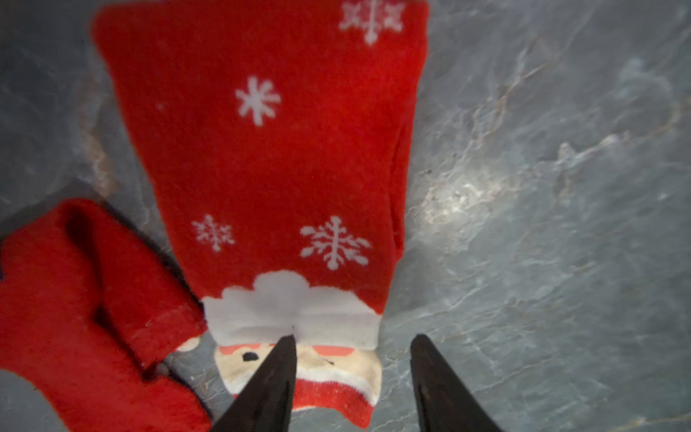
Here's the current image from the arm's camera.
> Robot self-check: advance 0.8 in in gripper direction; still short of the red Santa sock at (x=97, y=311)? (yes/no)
no
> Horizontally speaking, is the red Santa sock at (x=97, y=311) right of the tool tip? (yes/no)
no
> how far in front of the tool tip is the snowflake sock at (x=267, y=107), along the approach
0.009 m ahead.
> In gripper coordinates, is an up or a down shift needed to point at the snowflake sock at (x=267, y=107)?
Go up.
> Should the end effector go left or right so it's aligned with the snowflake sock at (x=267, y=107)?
The answer is left.
